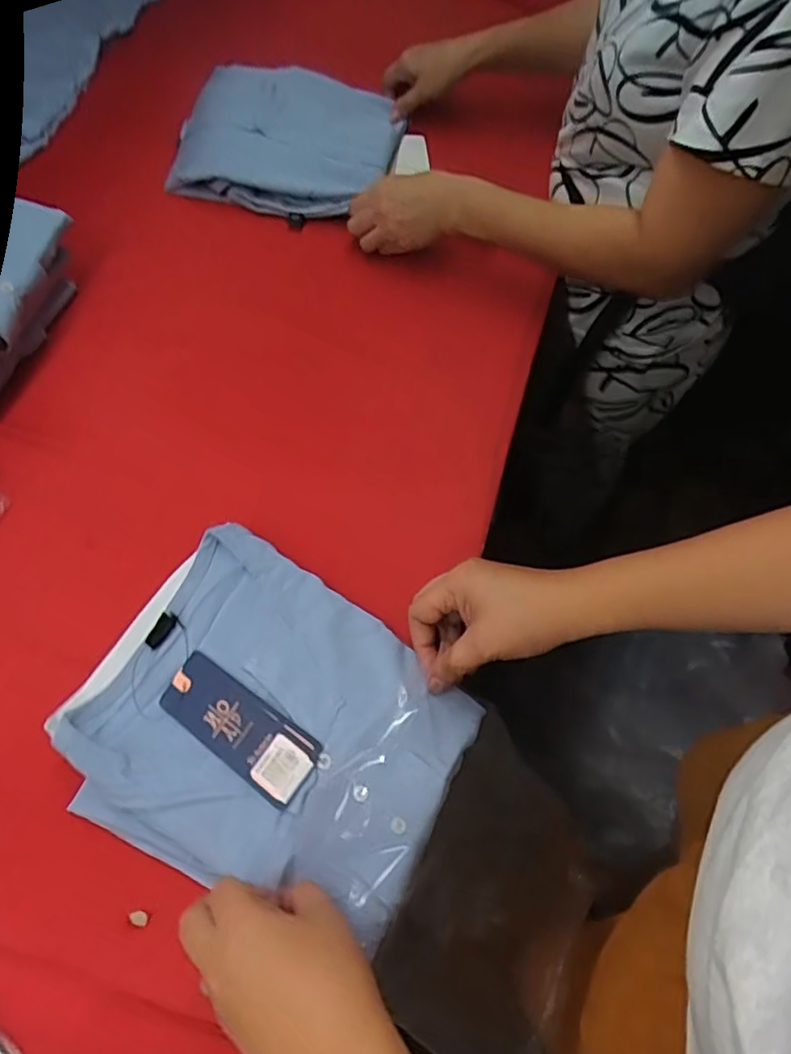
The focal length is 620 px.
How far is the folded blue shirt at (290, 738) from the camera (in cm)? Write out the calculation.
Edges: (46, 721), (394, 916)
True size ≈ 28.8 cm
Apparent size = √((394 - 46)² + (916 - 721)²) = 399 px
Depth = focal length × true size / apparent size = 620 × 28.8 / 399 = 44.8 cm
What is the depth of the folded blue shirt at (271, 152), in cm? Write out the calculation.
Edges: (186, 119), (390, 166)
True size ≈ 24.8 cm
Apparent size = √((390 - 186)² + (166 - 119)²) = 209 px
Depth = focal length × true size / apparent size = 620 × 24.8 / 209 = 73.6 cm
